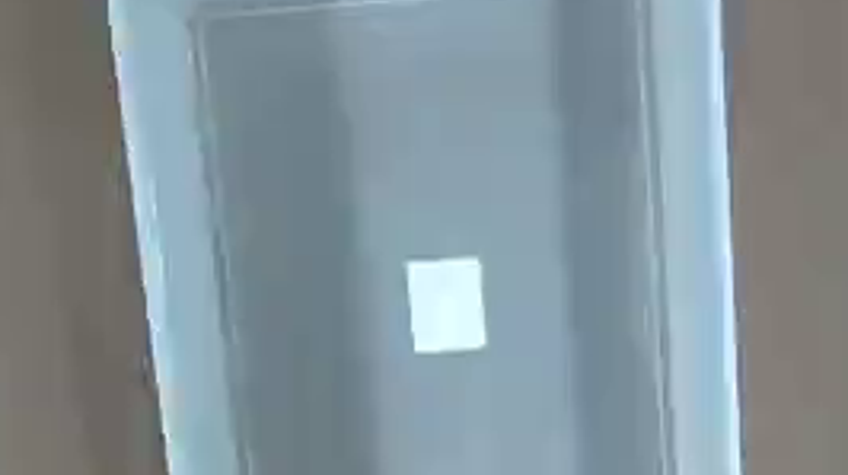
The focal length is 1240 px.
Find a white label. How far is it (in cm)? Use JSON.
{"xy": [444, 288], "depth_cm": 60.5}
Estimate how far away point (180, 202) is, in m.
0.543
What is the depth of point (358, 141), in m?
0.593
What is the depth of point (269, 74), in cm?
58.8
